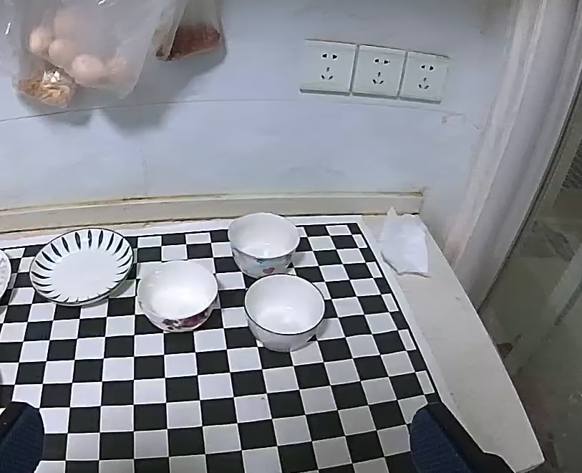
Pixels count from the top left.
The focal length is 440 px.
**Question:** quick check: the point at (118, 204) or the point at (249, 20) closer to cam? Answer in a sentence.
**Answer:** The point at (249, 20) is closest.

**Question:** Which object lies further away from the lens, the point at (394, 99) or the point at (16, 299)? Answer in a sentence.
**Answer:** I'd go with the point at (394, 99).

**Question:** How far off is the point at (21, 12) from whoever took this picture? Tell me briefly.
**Answer:** Depth: 0.444 metres.

**Question:** Let me know the depth of the point at (69, 142). Tell me briefly.
**Answer:** Maybe 0.661 metres.

**Question:** So how far away from us is the point at (120, 312) in this picture? Tell me briefly.
**Answer:** Around 0.610 metres.

**Question:** Next, the distance between the point at (394, 99) and the point at (249, 20). Tell me briefly.
**Answer:** About 0.283 metres apart.

